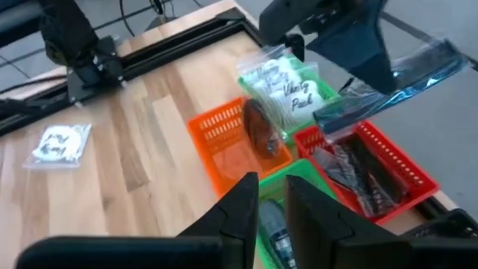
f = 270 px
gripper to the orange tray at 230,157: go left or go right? left
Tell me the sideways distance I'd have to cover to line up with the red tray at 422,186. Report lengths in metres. 0.20 to the right
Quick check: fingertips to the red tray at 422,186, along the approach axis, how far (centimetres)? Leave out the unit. 19
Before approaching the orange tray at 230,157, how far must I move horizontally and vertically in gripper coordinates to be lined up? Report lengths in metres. 0.04 to the left and 0.13 down
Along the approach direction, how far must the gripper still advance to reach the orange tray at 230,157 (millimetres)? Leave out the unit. 309
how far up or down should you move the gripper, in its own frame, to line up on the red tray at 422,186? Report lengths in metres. 0.11 down
